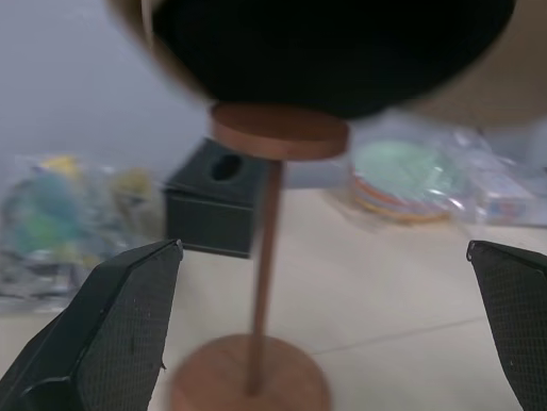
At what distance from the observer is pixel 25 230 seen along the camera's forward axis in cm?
48.7

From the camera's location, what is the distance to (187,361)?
37.8cm

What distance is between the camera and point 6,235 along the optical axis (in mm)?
487

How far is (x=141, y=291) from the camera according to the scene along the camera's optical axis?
0.255 ft

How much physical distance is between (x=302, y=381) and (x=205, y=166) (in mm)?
346

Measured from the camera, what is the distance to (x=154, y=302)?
0.275ft

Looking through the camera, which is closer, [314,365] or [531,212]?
[314,365]

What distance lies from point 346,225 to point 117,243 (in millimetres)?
335

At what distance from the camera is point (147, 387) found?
0.255 feet

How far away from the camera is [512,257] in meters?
0.08

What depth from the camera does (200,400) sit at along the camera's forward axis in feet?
1.13

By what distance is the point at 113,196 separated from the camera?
55.3cm

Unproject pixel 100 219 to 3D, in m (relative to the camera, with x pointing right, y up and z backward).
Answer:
(-0.205, -0.017, -0.504)

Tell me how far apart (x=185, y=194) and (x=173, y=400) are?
295mm

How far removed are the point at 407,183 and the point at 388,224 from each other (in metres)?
0.09

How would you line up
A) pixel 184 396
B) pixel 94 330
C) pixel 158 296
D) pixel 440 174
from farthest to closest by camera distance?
pixel 440 174, pixel 184 396, pixel 158 296, pixel 94 330

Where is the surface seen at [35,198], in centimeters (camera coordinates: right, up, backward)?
(-28.8, 0.8, -51.5)

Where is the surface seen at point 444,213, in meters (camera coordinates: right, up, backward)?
(0.294, -0.014, -0.711)

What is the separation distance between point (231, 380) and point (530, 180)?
752 mm

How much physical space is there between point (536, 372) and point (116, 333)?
0.07 metres

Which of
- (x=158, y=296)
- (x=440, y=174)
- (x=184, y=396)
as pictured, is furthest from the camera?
(x=440, y=174)

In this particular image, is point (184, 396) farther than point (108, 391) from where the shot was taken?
Yes

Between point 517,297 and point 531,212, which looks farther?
point 531,212
